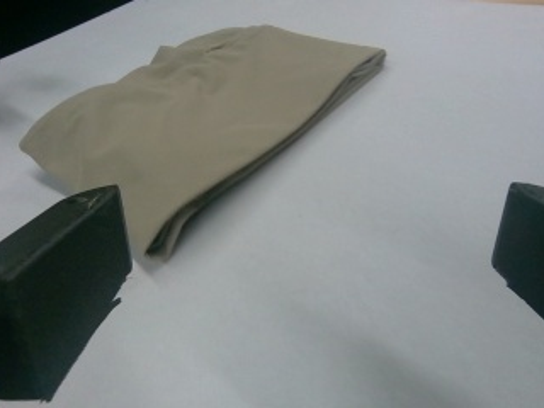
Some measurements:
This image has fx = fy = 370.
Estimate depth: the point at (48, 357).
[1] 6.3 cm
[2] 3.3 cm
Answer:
1
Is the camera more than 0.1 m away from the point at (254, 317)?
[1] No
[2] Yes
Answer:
2
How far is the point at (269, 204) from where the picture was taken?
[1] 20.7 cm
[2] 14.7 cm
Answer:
1
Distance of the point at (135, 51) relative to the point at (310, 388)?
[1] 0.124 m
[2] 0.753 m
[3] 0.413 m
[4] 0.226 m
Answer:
3
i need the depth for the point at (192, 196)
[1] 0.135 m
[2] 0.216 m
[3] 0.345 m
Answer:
2
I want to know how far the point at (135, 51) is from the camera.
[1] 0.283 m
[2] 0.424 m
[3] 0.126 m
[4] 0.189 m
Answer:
2
